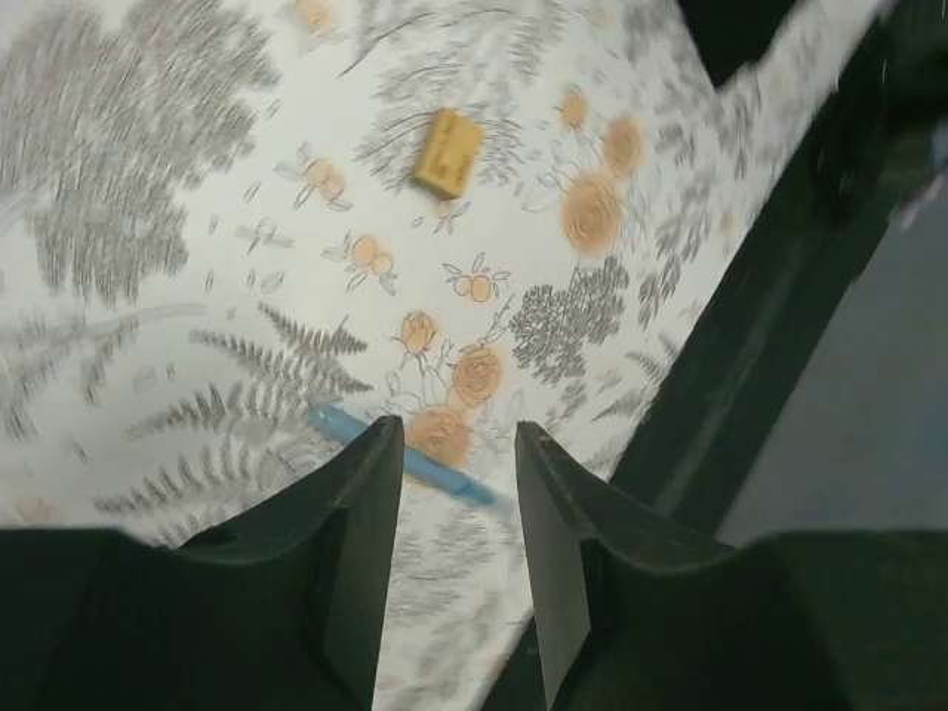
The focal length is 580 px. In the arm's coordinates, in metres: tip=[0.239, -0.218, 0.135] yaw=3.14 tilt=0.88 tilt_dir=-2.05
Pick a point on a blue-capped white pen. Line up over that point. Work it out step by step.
Blue-capped white pen: at (328, 418)
Where the gripper would land: (328, 372)
Gap right in the image ≈ 0.000 m
Gap up in the image ≈ -0.020 m
Image right, in the arm's axes = (cos(yaw), sin(yaw)) = (cos(3.14), sin(3.14)) = (-1.000, 0.002)
Image up, in the arm's axes = (-sin(yaw), cos(yaw)) = (-0.002, -1.000)
Move = gap right * image right + gap up * image up = 0.000 * (-1.000, 0.002) + (-0.020) * (-0.002, -1.000) = (0.000, 0.020) m
Target = tip + move = (0.239, -0.218) + (0.000, 0.020) = (0.239, -0.198) m
Length of the move = sqrt(0.000^2 + 0.020^2) = 0.02000 m
Already lined up (within 0.02 m)? 0.02000 >= 0.02, so no
